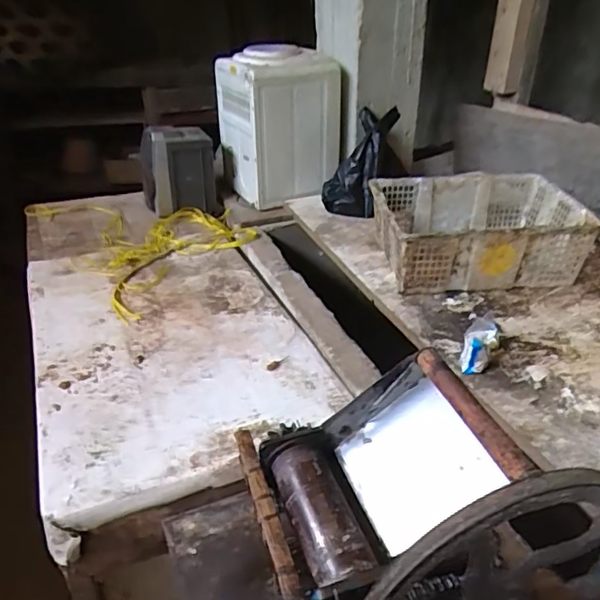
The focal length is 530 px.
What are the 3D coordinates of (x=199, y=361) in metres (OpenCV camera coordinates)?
(-0.205, 0.125, 1.087)

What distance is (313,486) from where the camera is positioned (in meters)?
0.510

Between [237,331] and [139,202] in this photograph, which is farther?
[139,202]

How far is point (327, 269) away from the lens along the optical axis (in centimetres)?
167.3

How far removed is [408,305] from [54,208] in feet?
4.049

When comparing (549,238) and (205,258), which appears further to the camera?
(205,258)

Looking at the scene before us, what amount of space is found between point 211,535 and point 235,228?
1.065m

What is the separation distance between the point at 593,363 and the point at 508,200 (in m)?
0.607

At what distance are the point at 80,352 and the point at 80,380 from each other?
9.4 centimetres

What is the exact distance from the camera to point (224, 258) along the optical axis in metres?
1.482

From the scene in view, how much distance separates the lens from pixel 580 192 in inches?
62.81

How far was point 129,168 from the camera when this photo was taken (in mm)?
2445

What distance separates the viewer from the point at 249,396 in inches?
39.48

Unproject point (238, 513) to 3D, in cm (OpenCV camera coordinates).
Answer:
(-8.8, 30.5, 76.3)

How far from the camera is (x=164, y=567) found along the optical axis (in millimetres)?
1260

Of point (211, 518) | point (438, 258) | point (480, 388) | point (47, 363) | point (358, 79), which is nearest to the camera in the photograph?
point (211, 518)

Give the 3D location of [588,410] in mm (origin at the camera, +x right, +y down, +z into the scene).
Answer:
(497, 190, 917)

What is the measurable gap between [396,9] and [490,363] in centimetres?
112.2

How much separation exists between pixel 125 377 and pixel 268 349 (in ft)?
0.956

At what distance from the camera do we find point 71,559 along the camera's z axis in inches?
32.01

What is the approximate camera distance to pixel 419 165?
2165mm

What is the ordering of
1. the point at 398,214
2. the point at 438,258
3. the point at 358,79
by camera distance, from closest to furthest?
the point at 438,258
the point at 398,214
the point at 358,79

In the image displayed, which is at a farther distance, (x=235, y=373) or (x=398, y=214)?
(x=398, y=214)
